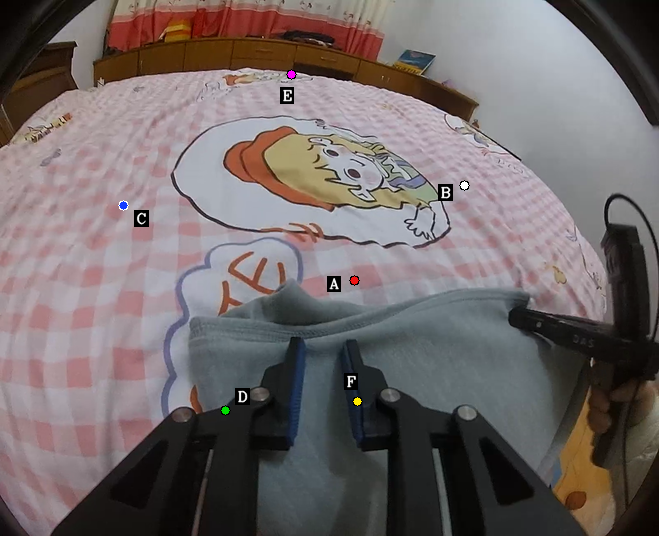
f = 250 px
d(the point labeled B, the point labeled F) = 426 millimetres
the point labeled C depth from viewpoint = 161 millimetres
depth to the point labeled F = 76 millimetres
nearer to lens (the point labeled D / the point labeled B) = the point labeled D
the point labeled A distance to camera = 157 millimetres
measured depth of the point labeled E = 593 millimetres
